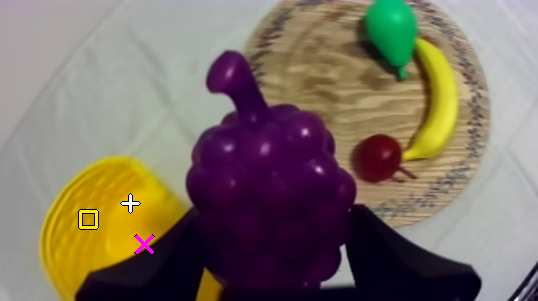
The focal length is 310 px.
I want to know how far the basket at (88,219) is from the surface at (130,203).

approximately 64 millimeters

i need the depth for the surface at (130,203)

approximately 379 millimeters

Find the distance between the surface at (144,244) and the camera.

approximately 371 millimeters

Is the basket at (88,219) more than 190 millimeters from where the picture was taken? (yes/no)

yes

